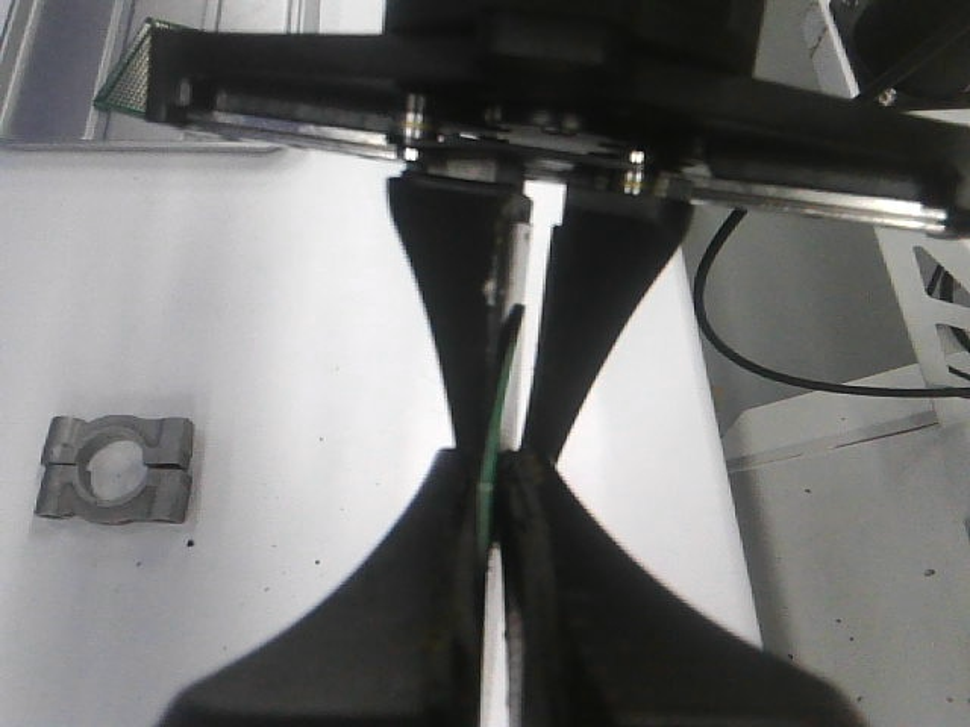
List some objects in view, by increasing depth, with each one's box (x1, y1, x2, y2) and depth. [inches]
1. green mesh object: [476, 304, 524, 562], 4.6 in
2. gray metal clamp: [35, 415, 194, 524], 11.0 in
3. green mesh object: [92, 18, 185, 118], 14.5 in
4. gray tray: [0, 0, 324, 151], 14.8 in

